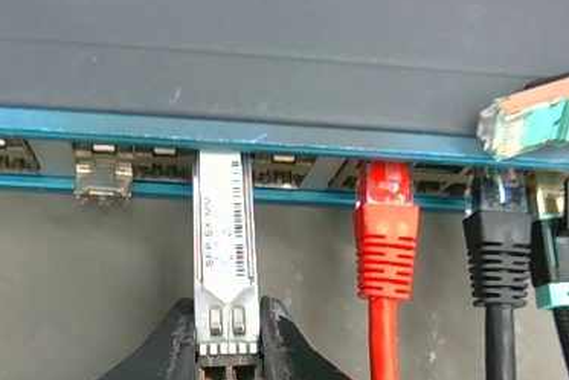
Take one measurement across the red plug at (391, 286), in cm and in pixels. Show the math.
True size ≈ 1.2 cm
Endpoints: (359, 286), (411, 286)
Size in pixels = 411 - 359 = 52 px
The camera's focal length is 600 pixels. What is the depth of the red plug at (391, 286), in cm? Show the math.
Distance = focal length * true size / size in pixels = 600 * 1.2 / 52 = 13.8 cm
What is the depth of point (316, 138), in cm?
13.0
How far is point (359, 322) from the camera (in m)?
0.16
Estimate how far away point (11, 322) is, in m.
0.15
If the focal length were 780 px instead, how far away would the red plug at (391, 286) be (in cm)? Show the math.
Distance = focal length * true size / size in pixels = 780 * 1.2 / 52 = 18.0 cm
